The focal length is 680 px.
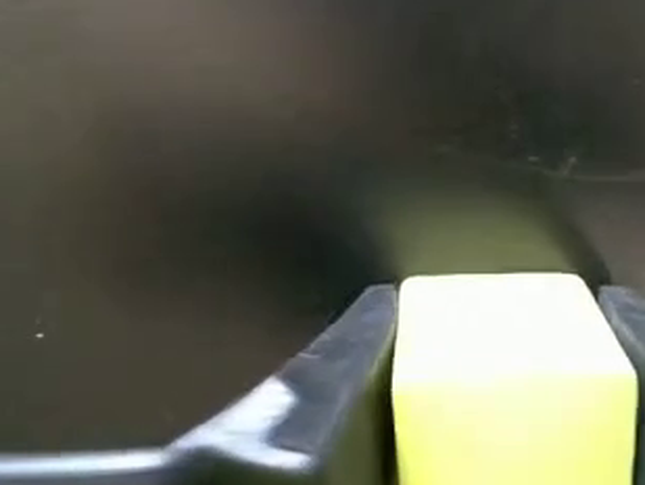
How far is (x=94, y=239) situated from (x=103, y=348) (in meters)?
0.02

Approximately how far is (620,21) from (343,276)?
0.06 meters

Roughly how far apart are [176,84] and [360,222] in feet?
0.12

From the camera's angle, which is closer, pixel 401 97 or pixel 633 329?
pixel 633 329

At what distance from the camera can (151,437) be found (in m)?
0.14

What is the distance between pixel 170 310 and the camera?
0.412ft

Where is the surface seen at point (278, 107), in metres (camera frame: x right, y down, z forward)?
(-0.007, -0.022, 0.111)

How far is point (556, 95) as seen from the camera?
10.6 centimetres

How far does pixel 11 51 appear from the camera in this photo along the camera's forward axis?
0.368 ft

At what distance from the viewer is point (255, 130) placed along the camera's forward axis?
113 mm

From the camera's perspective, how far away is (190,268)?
12.2 cm

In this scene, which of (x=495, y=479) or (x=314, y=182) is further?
(x=314, y=182)

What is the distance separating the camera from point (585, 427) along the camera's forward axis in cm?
7.8

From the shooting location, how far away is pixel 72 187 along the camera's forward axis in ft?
0.39

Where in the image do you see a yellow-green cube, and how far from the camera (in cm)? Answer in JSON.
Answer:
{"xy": [510, 419], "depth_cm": 8.0}

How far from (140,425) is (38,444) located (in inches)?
0.75

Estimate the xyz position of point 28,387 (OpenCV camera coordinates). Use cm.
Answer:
(-5.1, 2.5, 13.3)

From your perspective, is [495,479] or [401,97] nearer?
[495,479]
